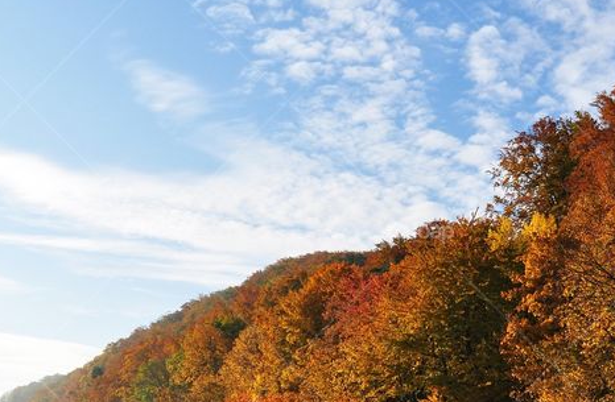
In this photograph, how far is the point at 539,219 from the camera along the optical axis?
46381 mm

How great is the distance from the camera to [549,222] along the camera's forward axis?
1660 inches

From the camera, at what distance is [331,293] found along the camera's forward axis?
229ft

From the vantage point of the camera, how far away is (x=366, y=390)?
45.5m

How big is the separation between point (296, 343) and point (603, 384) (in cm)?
4100

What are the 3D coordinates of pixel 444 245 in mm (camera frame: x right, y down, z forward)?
(8092, 2666, 43681)

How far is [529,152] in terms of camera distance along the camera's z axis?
56.8 m

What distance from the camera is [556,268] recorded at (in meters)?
35.5

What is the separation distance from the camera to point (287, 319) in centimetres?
6809

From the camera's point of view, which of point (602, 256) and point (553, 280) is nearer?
point (602, 256)

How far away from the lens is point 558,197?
53.8 meters

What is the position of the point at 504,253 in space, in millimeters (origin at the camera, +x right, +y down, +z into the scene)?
(11570, 3096, 42925)

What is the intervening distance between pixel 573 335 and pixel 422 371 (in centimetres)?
1373

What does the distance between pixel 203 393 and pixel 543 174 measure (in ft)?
139

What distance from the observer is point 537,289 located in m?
37.1

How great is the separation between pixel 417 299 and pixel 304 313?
26.0 m

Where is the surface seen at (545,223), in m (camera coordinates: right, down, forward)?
(14.36, 1.35, 43.98)

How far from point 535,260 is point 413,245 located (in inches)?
482

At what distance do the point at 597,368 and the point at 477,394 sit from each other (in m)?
11.5
